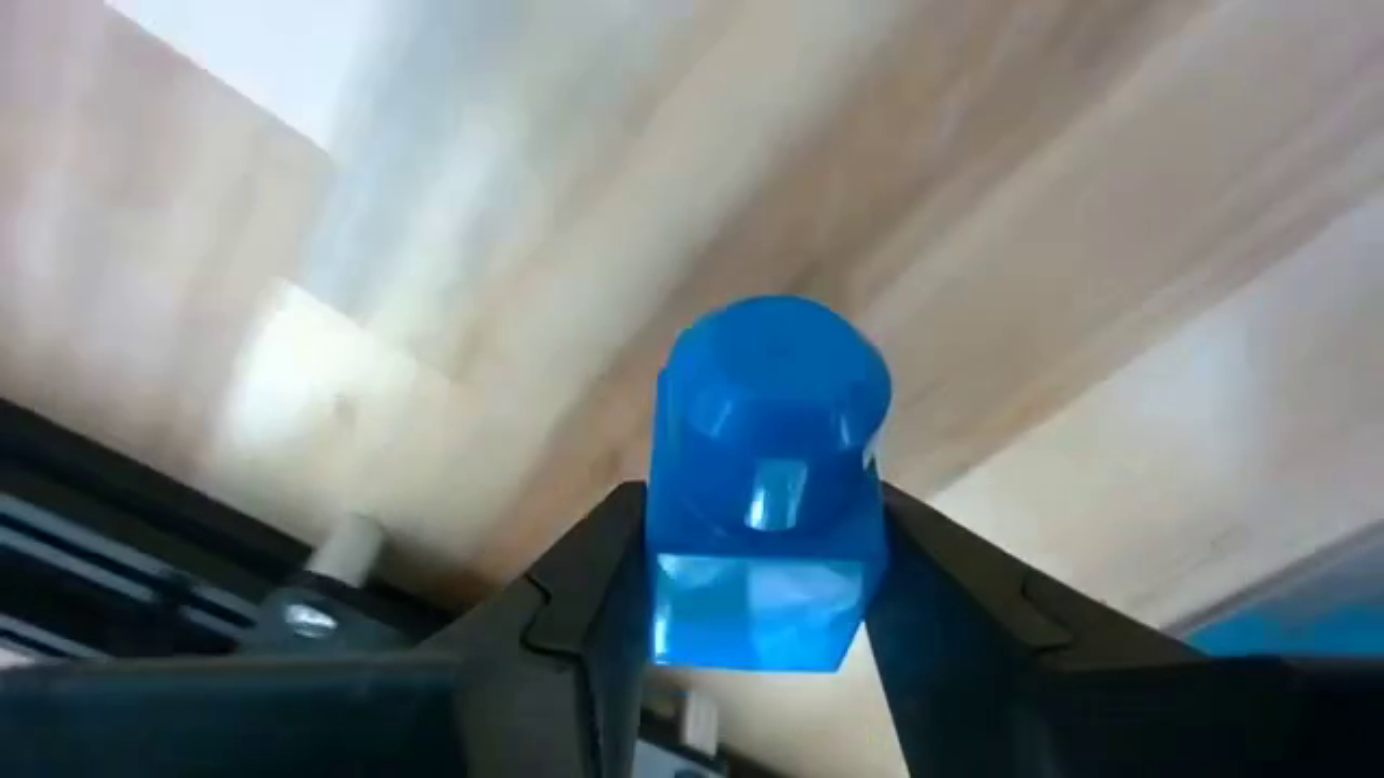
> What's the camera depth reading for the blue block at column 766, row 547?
roughly 8.6 cm
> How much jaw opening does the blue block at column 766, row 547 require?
roughly 3.0 cm
